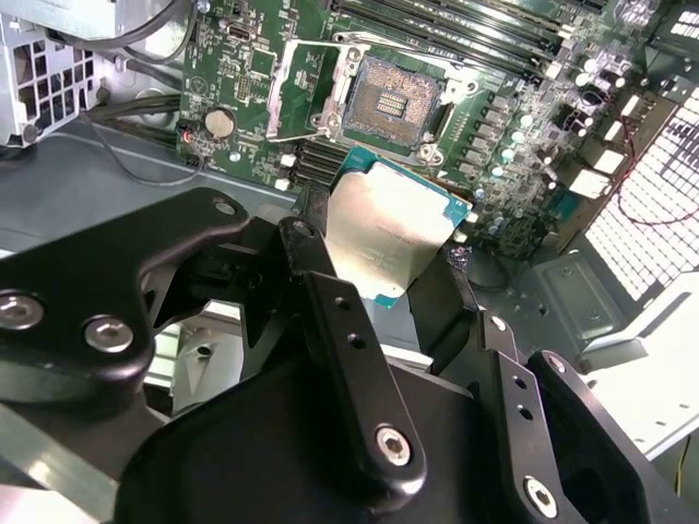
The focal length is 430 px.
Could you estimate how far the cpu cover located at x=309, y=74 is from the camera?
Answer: Close to 11.5 inches.
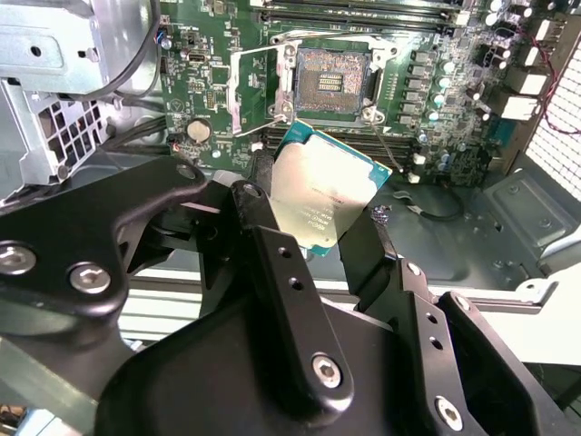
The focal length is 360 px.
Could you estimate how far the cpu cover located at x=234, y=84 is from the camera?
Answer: Close to 10.0 inches.
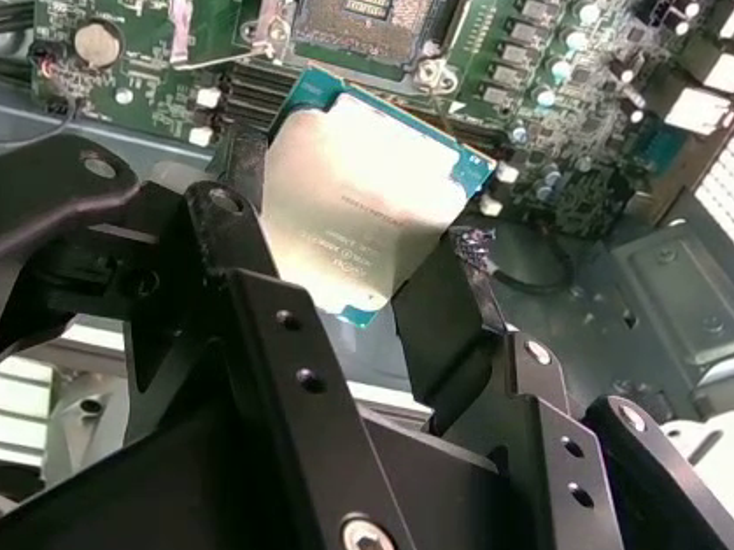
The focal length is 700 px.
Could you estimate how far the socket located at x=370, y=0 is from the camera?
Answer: Close to 11.7 inches.
